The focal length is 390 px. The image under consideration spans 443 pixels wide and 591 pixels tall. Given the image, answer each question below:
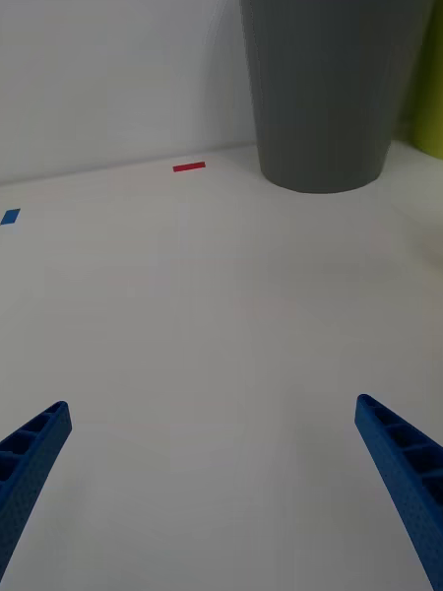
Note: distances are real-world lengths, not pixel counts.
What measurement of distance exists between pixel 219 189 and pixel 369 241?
204 millimetres

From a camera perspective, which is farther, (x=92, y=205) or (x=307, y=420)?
(x=92, y=205)

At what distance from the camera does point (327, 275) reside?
0.352 meters

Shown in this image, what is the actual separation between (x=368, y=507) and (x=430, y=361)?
116 millimetres

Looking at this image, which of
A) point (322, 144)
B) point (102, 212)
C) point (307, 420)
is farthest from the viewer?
point (102, 212)

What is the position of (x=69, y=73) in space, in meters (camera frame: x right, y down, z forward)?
(-0.194, -0.284, 0.490)

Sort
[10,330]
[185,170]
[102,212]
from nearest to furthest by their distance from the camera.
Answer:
1. [10,330]
2. [102,212]
3. [185,170]

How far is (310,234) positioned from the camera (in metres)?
0.402

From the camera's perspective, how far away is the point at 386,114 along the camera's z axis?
0.407m

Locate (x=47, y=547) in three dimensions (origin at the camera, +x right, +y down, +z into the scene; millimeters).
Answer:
(-91, 131, 197)

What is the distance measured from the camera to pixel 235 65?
1.668 feet

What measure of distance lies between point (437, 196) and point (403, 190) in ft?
0.120

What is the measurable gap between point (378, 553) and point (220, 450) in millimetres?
95

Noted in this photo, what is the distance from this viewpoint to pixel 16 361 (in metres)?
0.306

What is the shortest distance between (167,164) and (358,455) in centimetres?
47.5

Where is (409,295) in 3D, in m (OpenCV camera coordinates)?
(0.156, 0.000, 0.322)

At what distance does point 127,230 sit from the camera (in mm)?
442

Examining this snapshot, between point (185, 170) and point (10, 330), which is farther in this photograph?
point (185, 170)

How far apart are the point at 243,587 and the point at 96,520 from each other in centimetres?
8.4

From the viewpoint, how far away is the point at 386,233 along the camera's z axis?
391mm

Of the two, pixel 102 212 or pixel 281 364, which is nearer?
pixel 281 364

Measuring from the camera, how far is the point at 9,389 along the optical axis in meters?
0.284

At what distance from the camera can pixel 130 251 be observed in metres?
0.411
